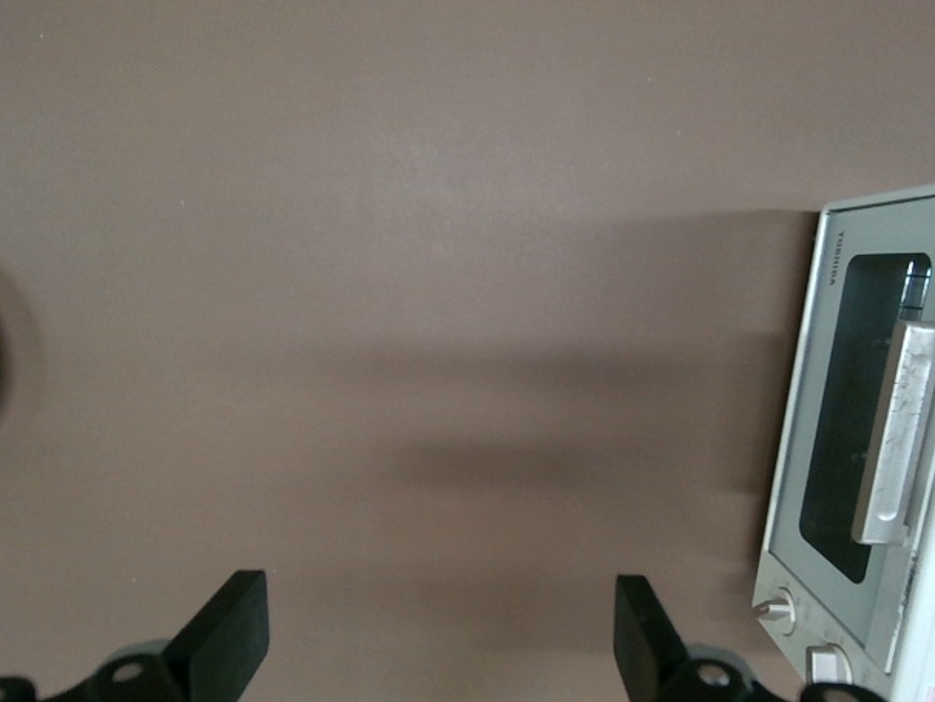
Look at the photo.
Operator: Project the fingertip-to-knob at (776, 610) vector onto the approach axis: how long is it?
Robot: ~30.0 centimeters
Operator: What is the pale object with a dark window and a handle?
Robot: It is a Toshiba microwave oven.
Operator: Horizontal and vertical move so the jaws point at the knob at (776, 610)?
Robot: 23.9 centimeters to the right and 17.9 centimeters down
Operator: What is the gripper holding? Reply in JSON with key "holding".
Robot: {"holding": null}
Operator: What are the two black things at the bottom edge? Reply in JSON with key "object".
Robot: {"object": "gripper fingers"}
